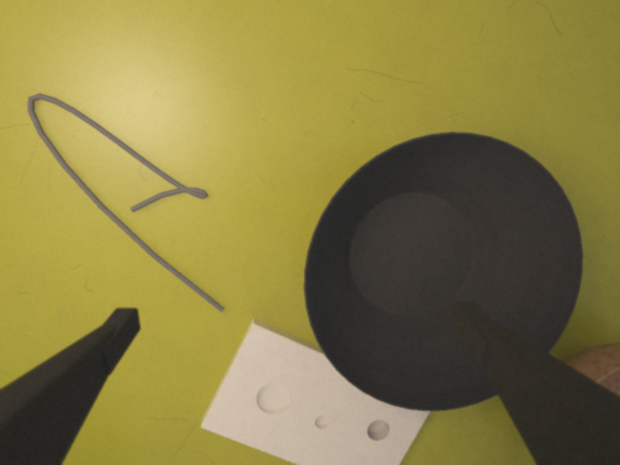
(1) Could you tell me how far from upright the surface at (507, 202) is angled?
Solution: 34 degrees.
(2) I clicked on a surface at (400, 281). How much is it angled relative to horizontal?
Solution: 0 degrees.
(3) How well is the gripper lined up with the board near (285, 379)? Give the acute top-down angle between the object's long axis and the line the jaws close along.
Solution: 27 degrees.
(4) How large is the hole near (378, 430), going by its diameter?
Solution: 1.6 centimeters.
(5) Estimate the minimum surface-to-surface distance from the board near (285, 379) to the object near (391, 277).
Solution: 2.9 centimeters.
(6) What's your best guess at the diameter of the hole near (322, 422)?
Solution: 1.0 centimeters.
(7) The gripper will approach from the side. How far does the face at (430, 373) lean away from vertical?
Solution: 29 degrees.
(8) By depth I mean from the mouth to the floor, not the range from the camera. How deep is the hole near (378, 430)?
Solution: 0.9 centimeters.
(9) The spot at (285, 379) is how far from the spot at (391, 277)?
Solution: 9.4 centimeters.
